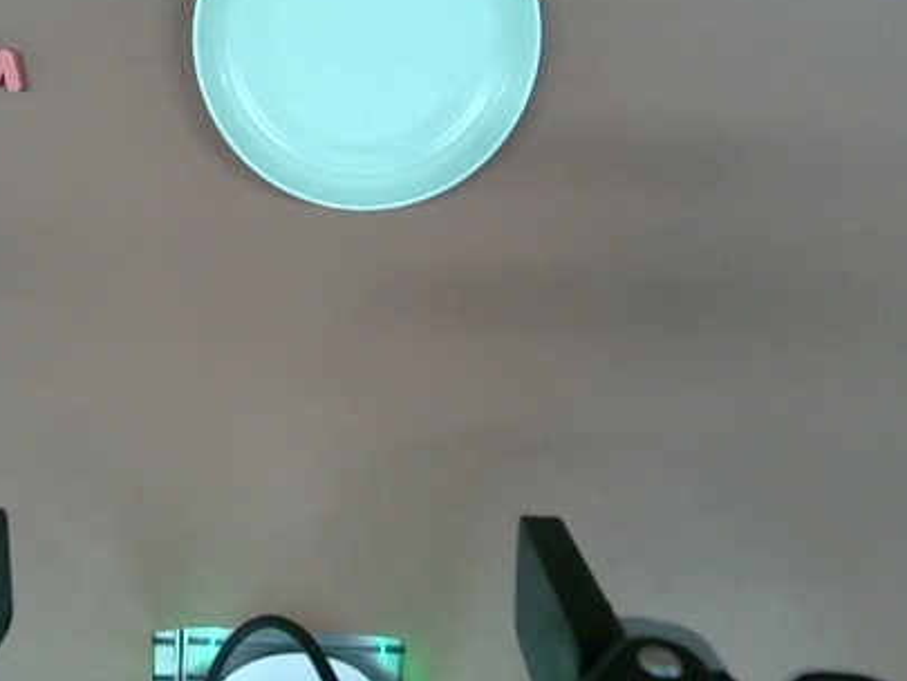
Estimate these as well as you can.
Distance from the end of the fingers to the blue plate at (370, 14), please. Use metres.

~0.387 meters

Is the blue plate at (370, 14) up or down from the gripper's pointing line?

up

